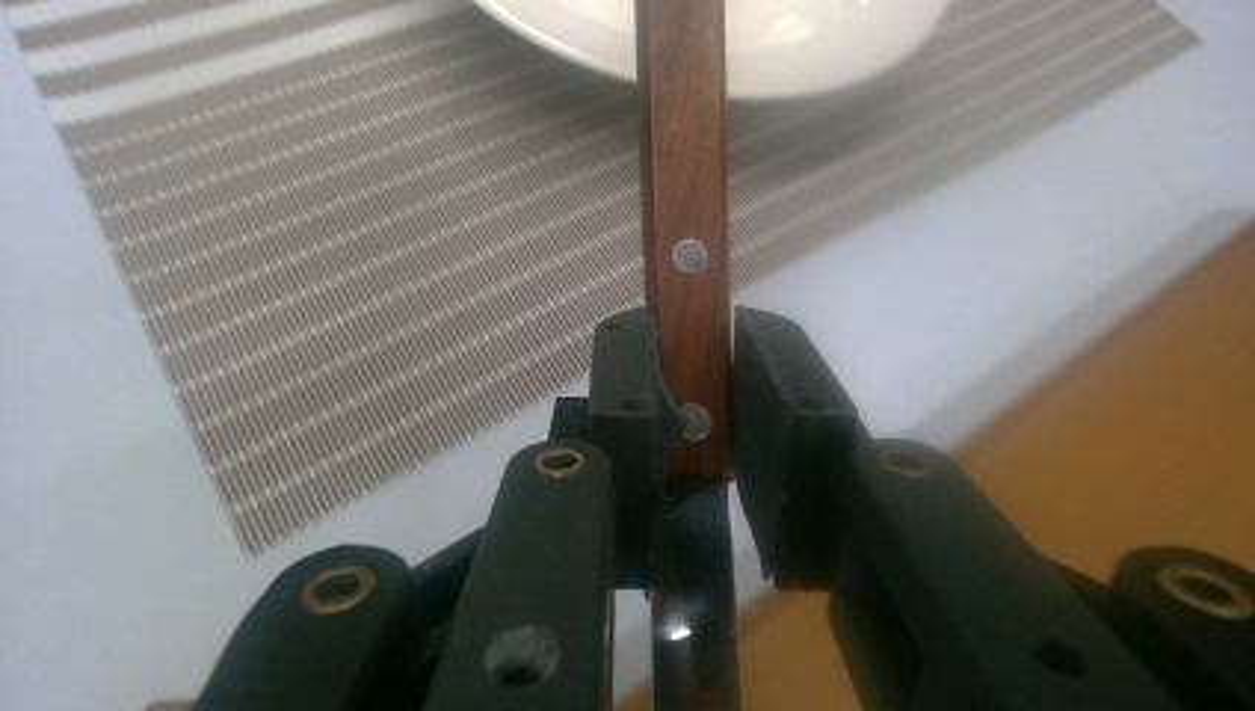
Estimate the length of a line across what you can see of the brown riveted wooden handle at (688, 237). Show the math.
Real size ≈ 1.3 cm
Endpoints: (647, 239), (727, 237)
Size in the image = sqrt((727 - 647)^2 + (239 - 237)^2) = 80 px
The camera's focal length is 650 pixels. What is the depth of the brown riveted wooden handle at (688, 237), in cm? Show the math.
Distance from the camera = focal length * real size / size in the image = 650 * 1.3 / 80 = 10.6 cm
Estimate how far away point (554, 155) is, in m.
0.225
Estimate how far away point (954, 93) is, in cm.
27.2
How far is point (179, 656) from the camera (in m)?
0.151
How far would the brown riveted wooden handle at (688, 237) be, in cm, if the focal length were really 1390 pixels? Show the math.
Distance from the camera = focal length * real size / size in the image = 1390 * 1.3 / 80 = 22.6 cm
